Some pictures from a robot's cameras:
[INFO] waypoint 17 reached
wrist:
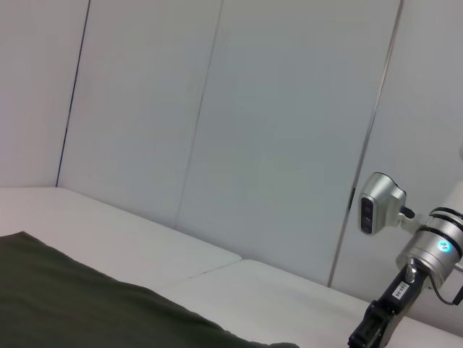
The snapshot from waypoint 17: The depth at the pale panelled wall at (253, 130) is 37.9 inches.
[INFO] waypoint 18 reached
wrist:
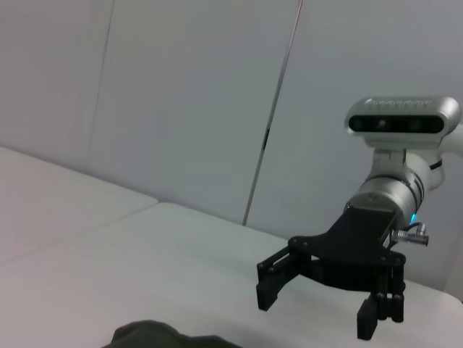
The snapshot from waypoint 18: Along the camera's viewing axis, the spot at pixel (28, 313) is 17.3 inches out.
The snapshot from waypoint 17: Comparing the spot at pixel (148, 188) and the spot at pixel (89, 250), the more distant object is the spot at pixel (148, 188).
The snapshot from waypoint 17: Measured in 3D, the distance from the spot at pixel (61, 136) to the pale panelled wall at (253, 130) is 21.3 inches.
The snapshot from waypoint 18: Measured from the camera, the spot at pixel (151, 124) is 36.4 inches away.
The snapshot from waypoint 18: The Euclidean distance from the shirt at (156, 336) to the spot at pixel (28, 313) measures 5.0 inches.
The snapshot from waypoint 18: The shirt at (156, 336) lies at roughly 17.6 inches from the camera.
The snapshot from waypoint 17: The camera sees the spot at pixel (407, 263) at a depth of 21.6 inches.
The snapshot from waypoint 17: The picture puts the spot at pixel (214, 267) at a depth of 33.0 inches.
